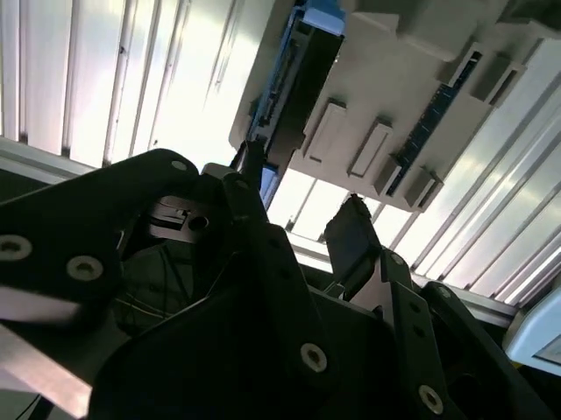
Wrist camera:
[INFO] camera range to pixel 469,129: 0.32m.
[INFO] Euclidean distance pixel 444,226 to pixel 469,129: 0.11m.
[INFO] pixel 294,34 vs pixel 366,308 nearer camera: Pixel 366,308.
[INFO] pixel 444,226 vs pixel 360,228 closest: Pixel 360,228.
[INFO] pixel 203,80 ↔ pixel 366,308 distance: 0.26m.
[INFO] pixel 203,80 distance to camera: 0.31m.
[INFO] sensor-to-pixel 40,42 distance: 0.29m.
